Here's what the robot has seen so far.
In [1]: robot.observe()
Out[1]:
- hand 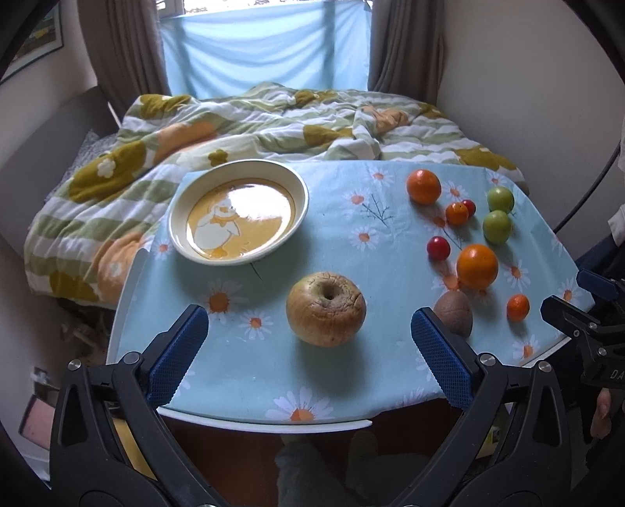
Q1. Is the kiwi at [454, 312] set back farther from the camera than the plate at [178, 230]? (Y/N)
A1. N

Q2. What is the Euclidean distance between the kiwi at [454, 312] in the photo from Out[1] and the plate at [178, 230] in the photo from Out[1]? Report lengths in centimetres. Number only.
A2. 35.2

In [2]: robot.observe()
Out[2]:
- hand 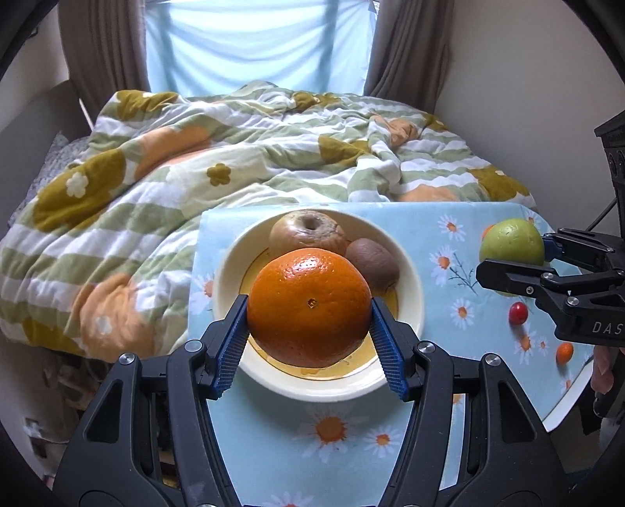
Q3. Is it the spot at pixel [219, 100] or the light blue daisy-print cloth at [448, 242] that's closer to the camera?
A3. light blue daisy-print cloth at [448, 242]

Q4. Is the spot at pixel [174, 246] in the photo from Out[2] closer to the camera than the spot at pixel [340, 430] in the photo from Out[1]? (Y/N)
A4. N

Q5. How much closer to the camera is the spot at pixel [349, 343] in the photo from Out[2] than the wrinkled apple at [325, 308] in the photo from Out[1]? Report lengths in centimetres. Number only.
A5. 9.7

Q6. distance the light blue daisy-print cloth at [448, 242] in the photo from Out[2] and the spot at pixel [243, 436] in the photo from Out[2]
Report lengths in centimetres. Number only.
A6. 34.3

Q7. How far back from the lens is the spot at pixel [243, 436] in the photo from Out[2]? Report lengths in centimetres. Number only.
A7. 14.9

